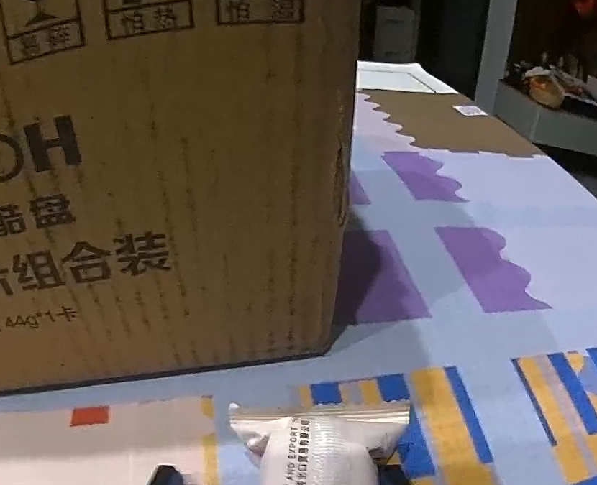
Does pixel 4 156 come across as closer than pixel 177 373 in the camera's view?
Yes

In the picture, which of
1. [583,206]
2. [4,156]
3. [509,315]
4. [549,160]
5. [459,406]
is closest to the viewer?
[4,156]

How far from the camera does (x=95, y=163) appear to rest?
3.62 inches

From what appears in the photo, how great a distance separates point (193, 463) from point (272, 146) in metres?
0.092

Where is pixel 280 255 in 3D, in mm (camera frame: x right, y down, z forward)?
(-5, 3, 119)

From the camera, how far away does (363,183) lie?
259 mm

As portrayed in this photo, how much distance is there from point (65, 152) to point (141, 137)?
18 millimetres

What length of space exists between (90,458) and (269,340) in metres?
0.070

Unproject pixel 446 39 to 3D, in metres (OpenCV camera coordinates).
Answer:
(1.013, -1.483, 2.778)

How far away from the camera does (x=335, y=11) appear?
0.274ft

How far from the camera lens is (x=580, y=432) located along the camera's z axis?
0.418 feet

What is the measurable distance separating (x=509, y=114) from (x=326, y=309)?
2.348 metres

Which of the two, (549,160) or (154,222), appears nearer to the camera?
(154,222)

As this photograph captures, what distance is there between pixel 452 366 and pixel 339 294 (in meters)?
0.054

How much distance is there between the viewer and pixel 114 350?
12.8cm

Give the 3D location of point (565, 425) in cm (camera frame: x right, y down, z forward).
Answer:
(9.9, 5.9, 13.0)

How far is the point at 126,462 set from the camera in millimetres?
117

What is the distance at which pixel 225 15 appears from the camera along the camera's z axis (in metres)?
0.080

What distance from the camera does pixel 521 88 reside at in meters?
1.967

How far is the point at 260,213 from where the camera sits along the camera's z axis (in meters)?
0.110

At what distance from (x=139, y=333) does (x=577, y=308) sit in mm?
190

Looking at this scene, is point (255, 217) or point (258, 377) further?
point (258, 377)

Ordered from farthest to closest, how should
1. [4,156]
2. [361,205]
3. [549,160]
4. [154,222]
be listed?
[549,160]
[361,205]
[154,222]
[4,156]
